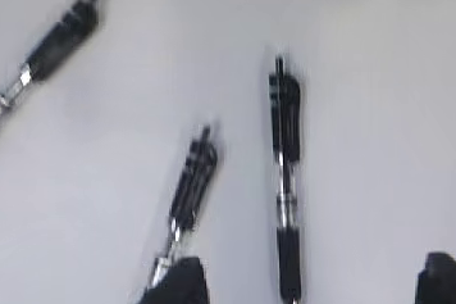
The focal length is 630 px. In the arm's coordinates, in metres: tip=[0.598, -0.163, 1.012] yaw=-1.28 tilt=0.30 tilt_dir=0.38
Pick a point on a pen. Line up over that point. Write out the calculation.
Pen: pixel (73, 30)
Where the gripper would land: (311, 138)
Gap right in the image ≈ -0.122 m
Gap up in the image ≈ 0.056 m
Image right, in the arm's axes = (cos(yaw), sin(yaw)) = (cos(-1.28), sin(-1.28)) = (0.287, -0.958)
Image up, in the arm's axes = (-sin(yaw), cos(yaw)) = (0.958, 0.287)
Move = gap right * image right + gap up * image up = -0.122 * (0.287, -0.958) + 0.056 * (0.958, 0.287) = (0.019, 0.133) m
Target = tip + move = (0.598, -0.163) + (0.019, 0.133) = (0.617, -0.030) m
Distance to move = sqrt(0.019^2 + 0.133^2) = 0.134 m
Lined up already (within 0.02 m)? 0.134 >= 0.02, so no
